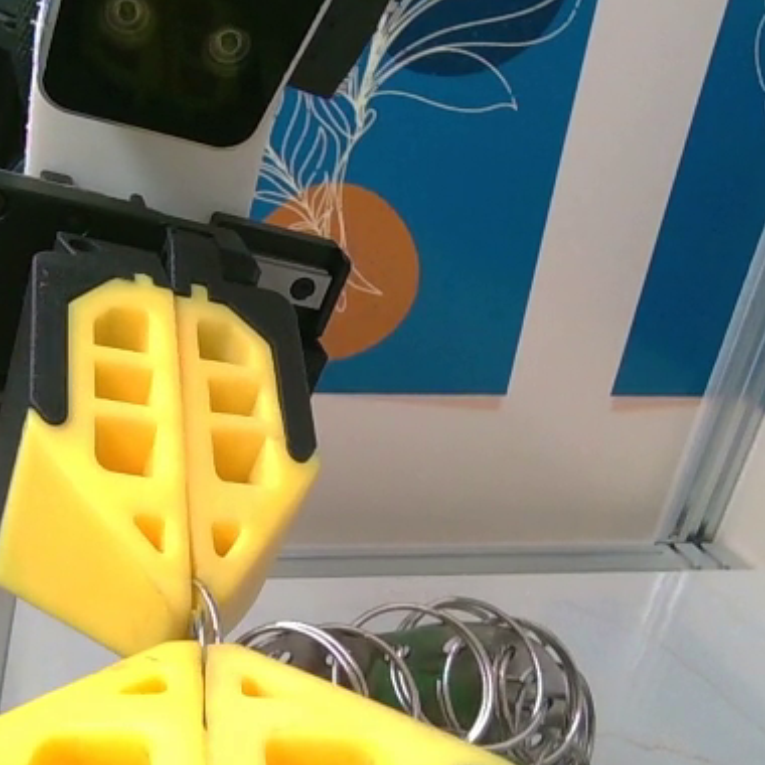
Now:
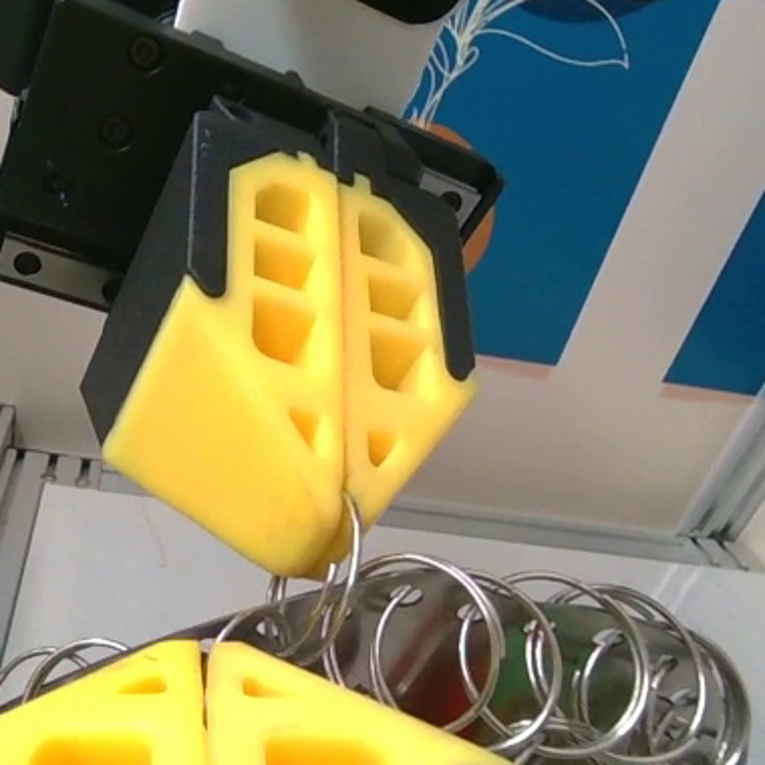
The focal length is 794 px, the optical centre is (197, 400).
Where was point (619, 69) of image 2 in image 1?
[508, 111]
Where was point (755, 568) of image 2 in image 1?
[737, 566]
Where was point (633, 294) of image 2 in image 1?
[565, 316]
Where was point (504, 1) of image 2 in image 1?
[390, 64]
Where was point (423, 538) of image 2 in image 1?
[403, 583]
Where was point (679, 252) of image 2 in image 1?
[601, 270]
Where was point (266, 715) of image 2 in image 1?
on the gripper
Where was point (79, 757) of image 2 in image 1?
on the gripper
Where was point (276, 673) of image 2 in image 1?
on the gripper
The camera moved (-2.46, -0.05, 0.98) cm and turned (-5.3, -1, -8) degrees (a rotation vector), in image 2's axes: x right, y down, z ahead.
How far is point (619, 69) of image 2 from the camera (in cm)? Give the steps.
Same point in image 1: (508, 111)
Lens distortion: small
Corrected for the turn = (508, 111) rotated by (5.3, 1, 8) degrees = (580, 72)
Parallax in x = 580 − 619 = -39 px
Pixels from centre = 580 − 197 = 383 px
Depth = (focal length × move right − pixels from centre × move ahead) ÷ parallax = (794 × (-2.46) − 383 × 0.98) ÷ (-39) = (-1953.24 − 375.34) ÷ (-39) = -2328.58 ÷ (-39) = 59.7 cm
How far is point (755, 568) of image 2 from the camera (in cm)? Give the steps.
Same point in image 1: (737, 566)
Lens distortion: too large to triangulate
Depth ≈ 76.3 cm
